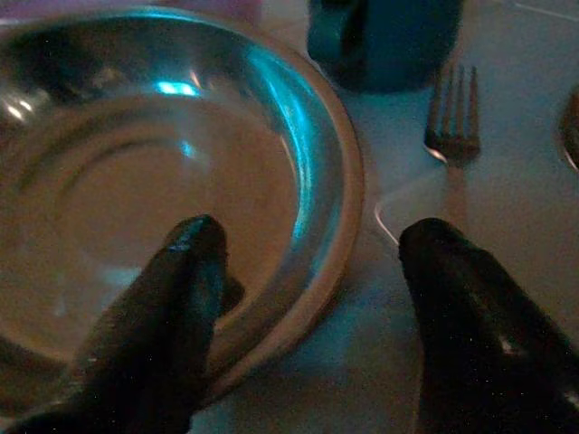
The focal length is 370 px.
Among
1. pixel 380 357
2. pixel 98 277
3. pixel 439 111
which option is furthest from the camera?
pixel 439 111

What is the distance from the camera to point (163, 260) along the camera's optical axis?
7.6 centimetres

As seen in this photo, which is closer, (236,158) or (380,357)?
(380,357)

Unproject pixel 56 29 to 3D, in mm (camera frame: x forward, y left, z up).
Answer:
(144, 91, 72)

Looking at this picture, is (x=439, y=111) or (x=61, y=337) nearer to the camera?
(x=61, y=337)

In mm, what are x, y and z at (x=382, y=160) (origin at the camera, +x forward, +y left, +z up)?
(147, -38, 21)

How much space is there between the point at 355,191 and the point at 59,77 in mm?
135

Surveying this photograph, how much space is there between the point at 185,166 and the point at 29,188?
6.2 centimetres

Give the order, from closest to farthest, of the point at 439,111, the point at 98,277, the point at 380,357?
1. the point at 380,357
2. the point at 98,277
3. the point at 439,111

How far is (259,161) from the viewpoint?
14.7 cm

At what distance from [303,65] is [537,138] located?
9.8cm

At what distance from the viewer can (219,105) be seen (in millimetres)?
159

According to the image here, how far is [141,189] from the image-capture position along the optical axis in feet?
0.481

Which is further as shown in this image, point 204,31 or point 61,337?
point 204,31

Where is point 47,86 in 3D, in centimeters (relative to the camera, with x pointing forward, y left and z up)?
(15.3, 10.1, 5.3)

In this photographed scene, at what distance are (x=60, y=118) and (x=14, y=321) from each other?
87 millimetres

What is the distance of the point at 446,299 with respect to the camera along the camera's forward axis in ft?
0.234

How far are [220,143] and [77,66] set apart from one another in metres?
0.068

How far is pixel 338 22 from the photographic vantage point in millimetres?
136

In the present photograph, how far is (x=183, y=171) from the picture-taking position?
0.492ft

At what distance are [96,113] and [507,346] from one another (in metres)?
0.171

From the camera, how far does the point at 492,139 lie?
148mm

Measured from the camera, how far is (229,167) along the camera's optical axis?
0.148 metres
